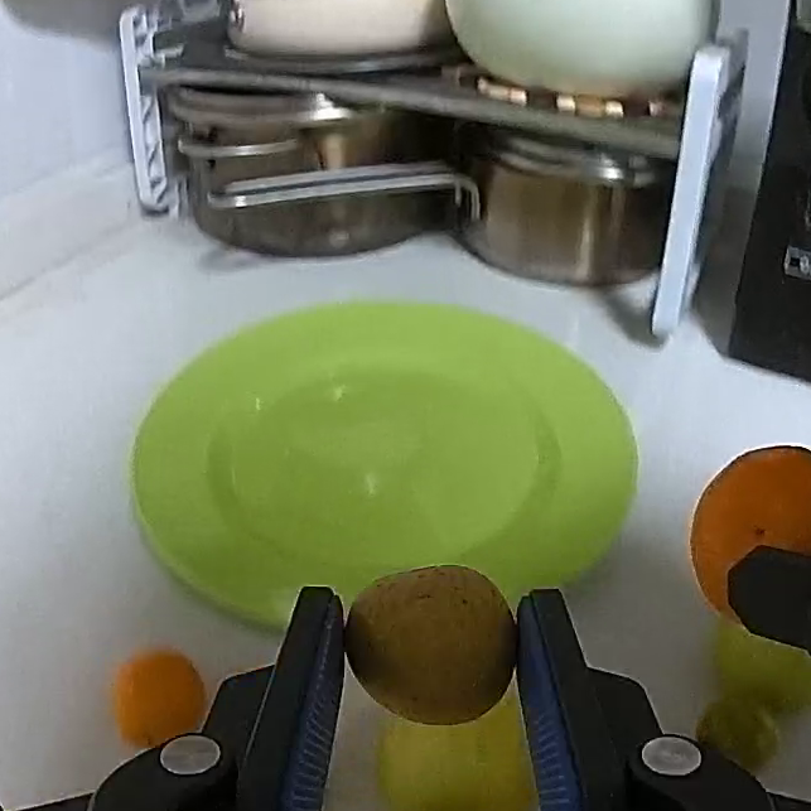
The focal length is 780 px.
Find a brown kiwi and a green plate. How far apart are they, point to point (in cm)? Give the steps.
Brown kiwi: at (426, 636), depth ≈ 11.2 cm
Green plate: at (336, 448), depth ≈ 35.2 cm
Difference across the image ≈ 4.5 cm
Depth difference = 35.2 - 11.2 = 24.0 cm
Straight-line distance = √(difference across the image² + depth difference²) = √(4.5² + 24.0²) = 24.4 cm
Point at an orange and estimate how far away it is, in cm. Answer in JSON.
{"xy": [791, 500], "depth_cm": 14.7}
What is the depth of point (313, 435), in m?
0.358
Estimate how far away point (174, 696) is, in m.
0.225
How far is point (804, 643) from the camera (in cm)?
12.8
